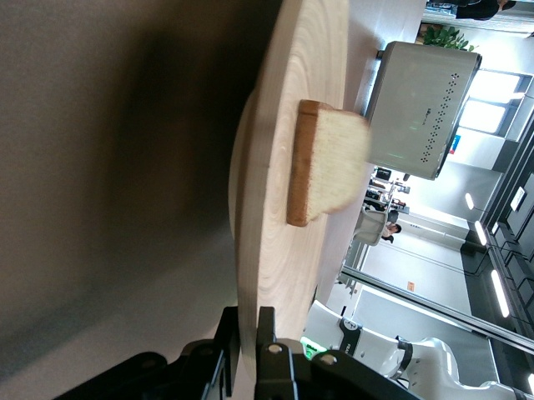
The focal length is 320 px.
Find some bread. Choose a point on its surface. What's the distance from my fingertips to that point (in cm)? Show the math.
Where the fingertips would meet: pixel (249, 325), depth ≈ 16.4 cm
Bread: pixel (321, 162), depth ≈ 21.0 cm
Forward = object depth - fingertip depth = 21.0 - 16.4 = 4.6 cm
Right of the fingertips ≈ 4.4 cm
Down from the fingertips ≈ -8.9 cm
Total distance = sqrt(forward^2 + right^2 + down^2) = sqrt(4.6^2 + 4.4^2 + (-8.9)^2) = 10.9 cm
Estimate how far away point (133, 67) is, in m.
0.133
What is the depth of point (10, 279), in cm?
11.6
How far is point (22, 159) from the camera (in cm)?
10.7
